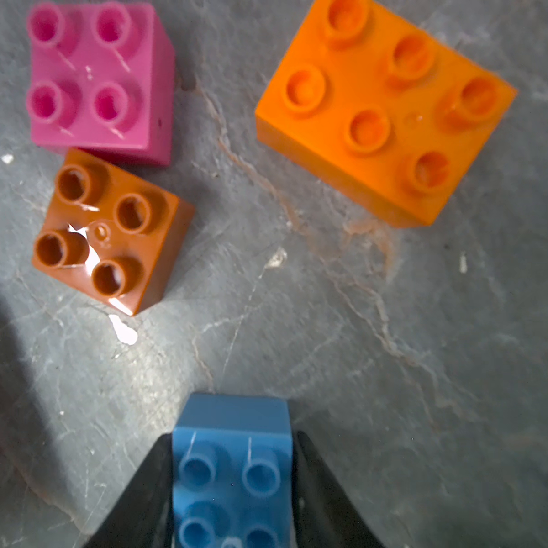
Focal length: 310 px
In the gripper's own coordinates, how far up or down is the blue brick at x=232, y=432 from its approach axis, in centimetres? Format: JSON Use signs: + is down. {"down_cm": -2}
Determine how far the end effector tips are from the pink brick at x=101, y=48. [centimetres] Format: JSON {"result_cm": 11}
